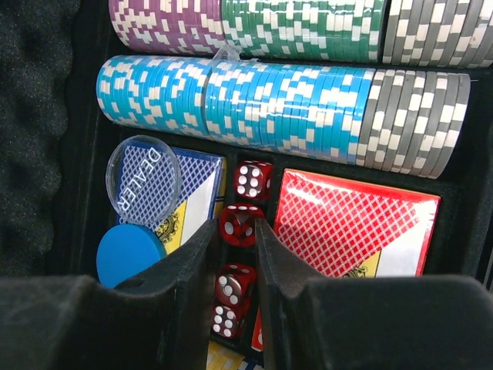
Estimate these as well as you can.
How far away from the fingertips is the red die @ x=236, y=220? about 4 mm
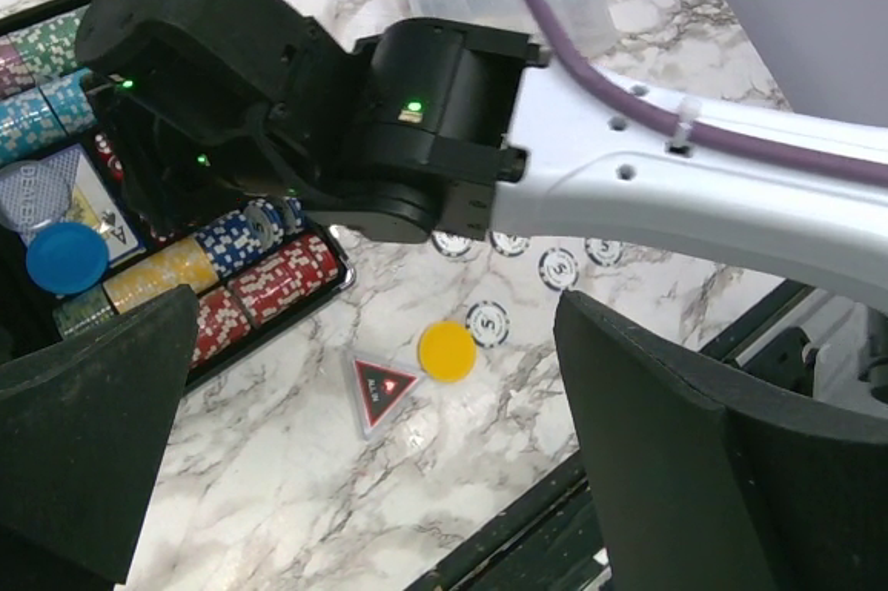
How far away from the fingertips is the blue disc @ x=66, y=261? about 336 mm
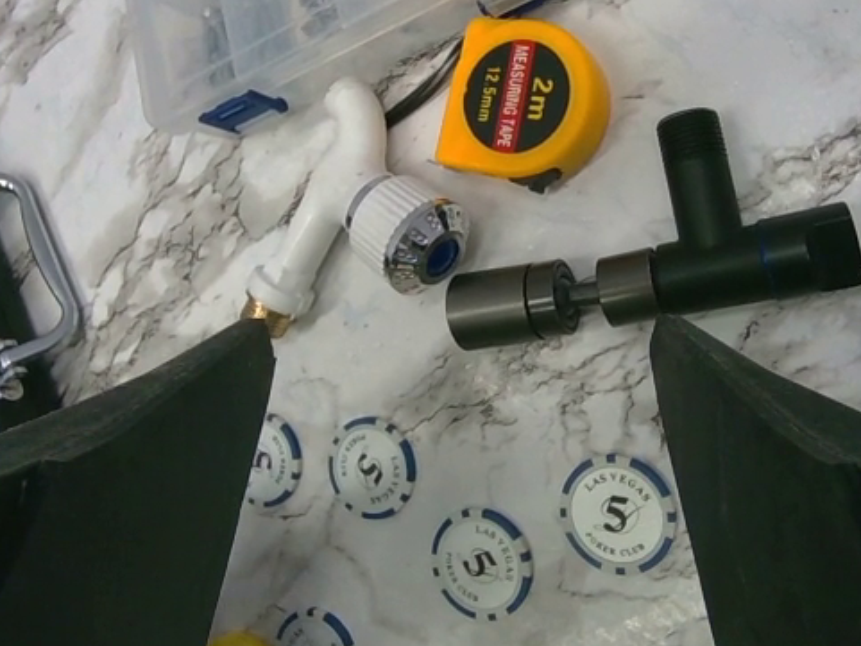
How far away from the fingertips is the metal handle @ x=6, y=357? about 297 mm
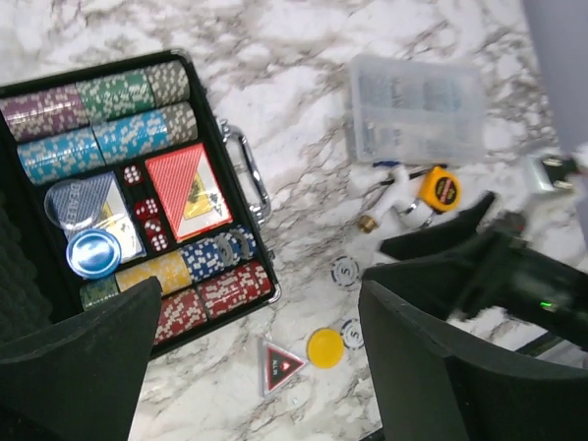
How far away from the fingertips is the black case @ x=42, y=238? about 296 mm
